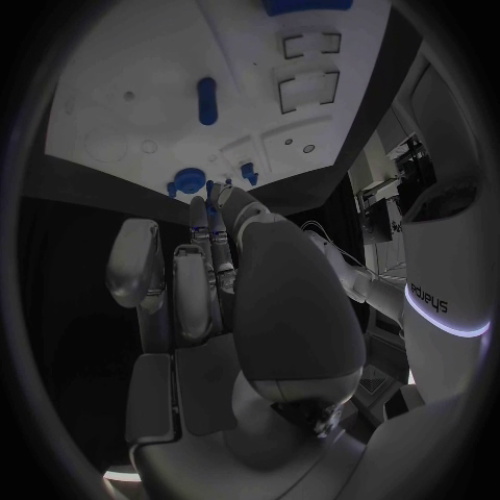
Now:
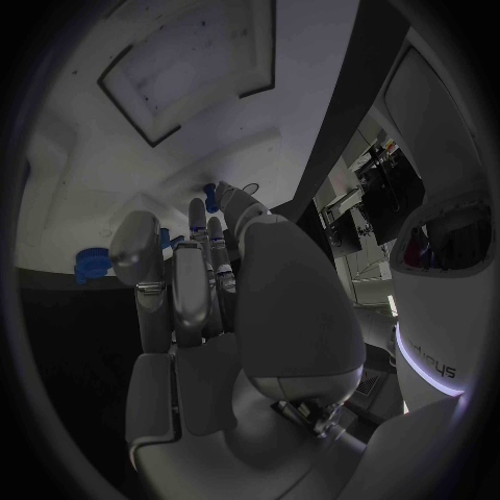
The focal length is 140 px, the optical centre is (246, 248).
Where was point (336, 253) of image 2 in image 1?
[367, 239]
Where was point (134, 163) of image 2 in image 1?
[258, 115]
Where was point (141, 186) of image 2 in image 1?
[254, 129]
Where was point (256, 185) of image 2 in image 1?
[312, 146]
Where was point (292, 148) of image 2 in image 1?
[337, 127]
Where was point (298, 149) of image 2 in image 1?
[340, 128]
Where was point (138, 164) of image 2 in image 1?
[259, 116]
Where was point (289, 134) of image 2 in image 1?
[336, 119]
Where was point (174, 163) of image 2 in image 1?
[276, 121]
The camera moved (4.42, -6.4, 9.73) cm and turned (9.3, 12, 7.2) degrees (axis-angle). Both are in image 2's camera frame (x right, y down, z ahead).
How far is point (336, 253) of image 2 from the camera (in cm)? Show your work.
Same point in image 1: (367, 239)
Lens distortion: too large to triangulate
Estimated depth: about 151.3 cm
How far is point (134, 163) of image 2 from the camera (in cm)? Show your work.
Same point in image 1: (258, 115)
Lens distortion: too large to triangulate
Estimated depth: about 7.2 cm
